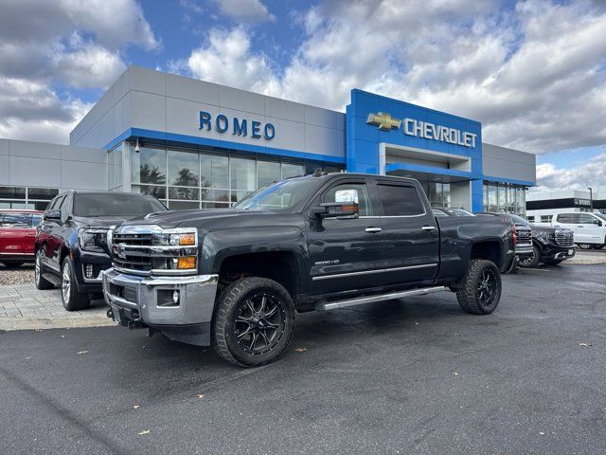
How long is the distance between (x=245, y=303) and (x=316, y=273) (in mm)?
883

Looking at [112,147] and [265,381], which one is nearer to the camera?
[265,381]

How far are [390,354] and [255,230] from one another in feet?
6.52

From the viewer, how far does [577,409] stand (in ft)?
11.1

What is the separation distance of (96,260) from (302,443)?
4584 mm

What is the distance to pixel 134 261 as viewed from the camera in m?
4.37

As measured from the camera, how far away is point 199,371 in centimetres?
431

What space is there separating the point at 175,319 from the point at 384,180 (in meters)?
3.24

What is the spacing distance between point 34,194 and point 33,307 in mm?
15410

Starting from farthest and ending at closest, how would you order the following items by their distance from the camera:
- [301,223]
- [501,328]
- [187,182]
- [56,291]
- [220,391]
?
[187,182] > [56,291] > [501,328] > [301,223] > [220,391]

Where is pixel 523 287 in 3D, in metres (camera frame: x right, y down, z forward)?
(4.92, 1.34, 9.88)

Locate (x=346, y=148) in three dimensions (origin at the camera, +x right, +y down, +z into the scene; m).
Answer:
(2.50, -4.59, 25.67)

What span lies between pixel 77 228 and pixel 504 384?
5.96 meters

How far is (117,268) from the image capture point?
183 inches

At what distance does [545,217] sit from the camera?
30.1 meters

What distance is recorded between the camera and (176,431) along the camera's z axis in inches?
121

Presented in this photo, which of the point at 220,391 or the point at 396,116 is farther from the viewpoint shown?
the point at 396,116

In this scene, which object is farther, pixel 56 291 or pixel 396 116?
pixel 396 116

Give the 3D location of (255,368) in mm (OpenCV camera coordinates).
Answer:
(-471, 1385, 4352)

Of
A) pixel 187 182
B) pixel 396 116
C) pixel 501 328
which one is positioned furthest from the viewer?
pixel 396 116

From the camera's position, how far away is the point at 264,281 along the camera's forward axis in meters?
4.41

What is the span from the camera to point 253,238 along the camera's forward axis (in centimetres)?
433

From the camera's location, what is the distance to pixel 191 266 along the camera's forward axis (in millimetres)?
4023
